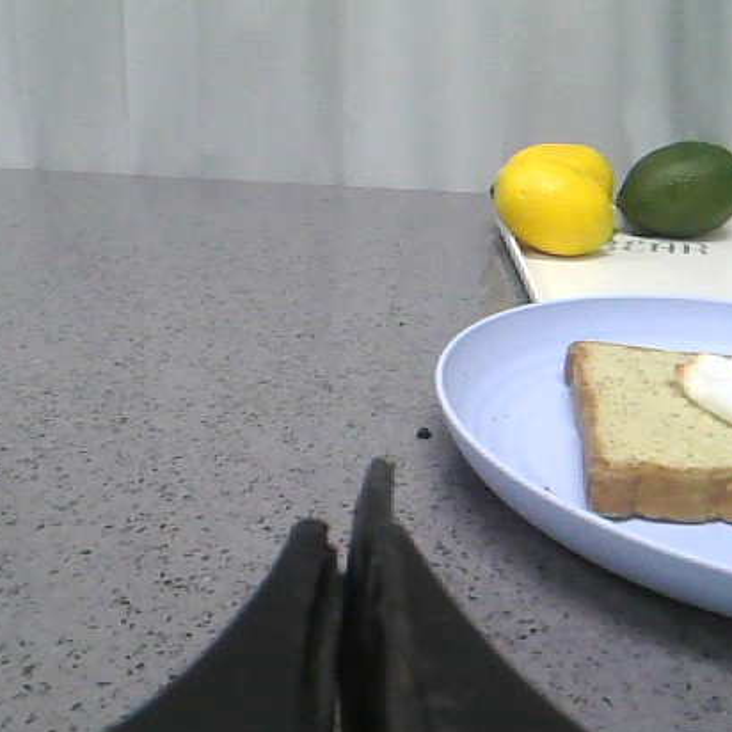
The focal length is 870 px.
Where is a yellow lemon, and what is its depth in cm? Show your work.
Pixel: (556, 208)
Opposite edges: (494, 199), (610, 199)
Apparent size = 610 - 494 = 116 px
Real size ≈ 7.2 cm
Distance = focal length × real size / apparent size = 870 × 7.2 / 116 = 54.0 cm
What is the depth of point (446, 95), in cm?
73.3
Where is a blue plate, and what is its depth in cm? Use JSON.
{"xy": [501, 386], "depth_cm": 35.5}
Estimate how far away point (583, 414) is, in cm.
31.5
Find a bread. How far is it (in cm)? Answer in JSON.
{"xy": [663, 461], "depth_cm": 27.6}
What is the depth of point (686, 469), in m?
0.27
